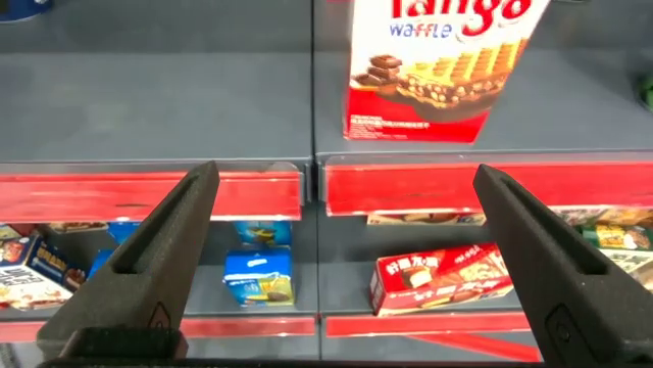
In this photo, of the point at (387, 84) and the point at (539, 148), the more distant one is the point at (539, 148).
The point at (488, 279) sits 50.2 centimetres from the camera.
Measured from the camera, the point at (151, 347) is 6.0 centimetres away.
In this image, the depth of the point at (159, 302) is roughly 7.7 centimetres.
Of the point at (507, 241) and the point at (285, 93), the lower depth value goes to the point at (507, 241).
